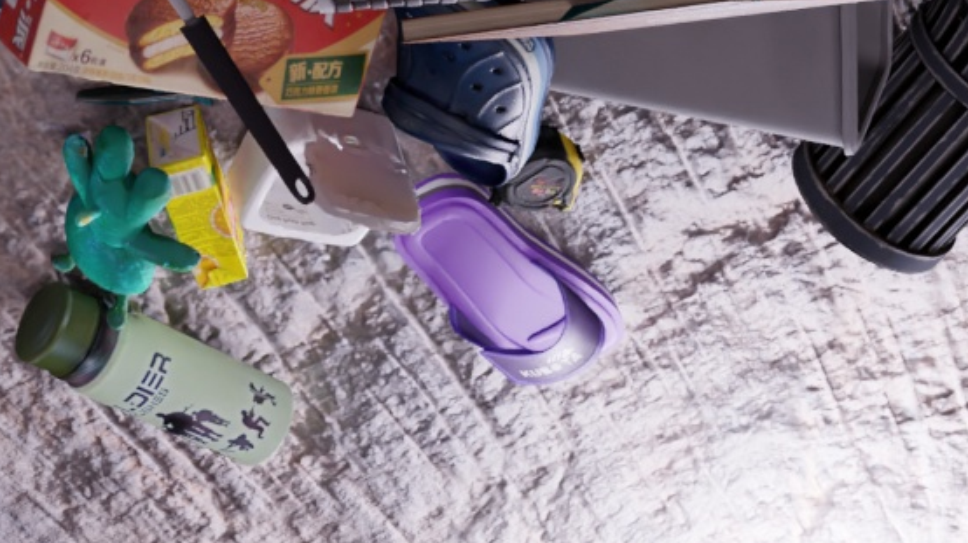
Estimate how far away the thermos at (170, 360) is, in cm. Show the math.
Edge pixels: (24, 310), (284, 439)
Actual size across the line of sight: about 23.0 cm
Apparent size = sqrt((284 - 24)^2 + (439 - 310)^2) = 290 px
Focal length: about 1600 px
Depth = focal length * actual size / apparent size = 1600 * 23.0 / 290 = 126.9 cm
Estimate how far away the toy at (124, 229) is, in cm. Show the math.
Edge pixels: (65, 139), (189, 272)
Actual size across the line of sight: about 12.9 cm
Apparent size = sqrt((189 - 65)^2 + (272 - 139)^2) = 182 px
Depth = focal length * actual size / apparent size = 1600 * 12.9 / 182 = 113.4 cm
